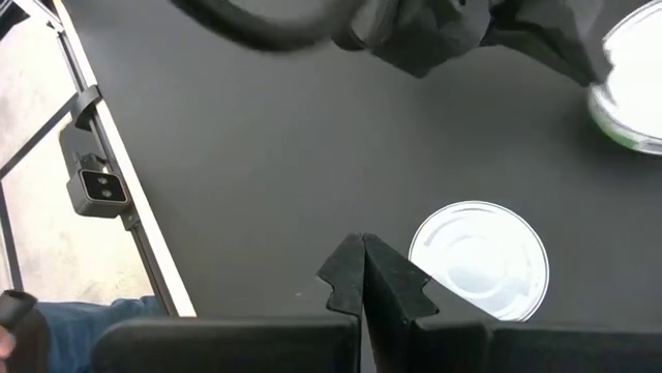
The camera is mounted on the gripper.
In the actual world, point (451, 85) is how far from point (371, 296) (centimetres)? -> 24.2
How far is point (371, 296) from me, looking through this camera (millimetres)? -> 83
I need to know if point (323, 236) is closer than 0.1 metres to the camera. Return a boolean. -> False
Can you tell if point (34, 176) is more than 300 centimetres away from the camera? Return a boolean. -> False
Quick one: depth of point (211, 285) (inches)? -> 13.0
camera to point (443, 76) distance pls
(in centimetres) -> 28.3
